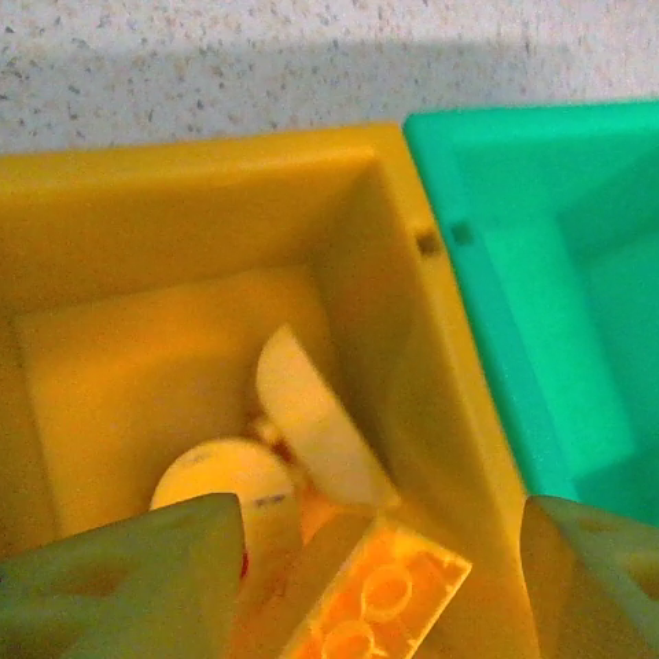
If the left half of the photo were blacked out, could you still see the part of the yellow rectangular plastic bin seen at [142, 206]?
no

Would turning the camera left reduce the error in centring the green rectangular plastic bin seen at [621, 275]?
no

If you ran np.fliplr on the photo, which side would the green rectangular plastic bin seen at [621, 275] appear on, left or right?
left

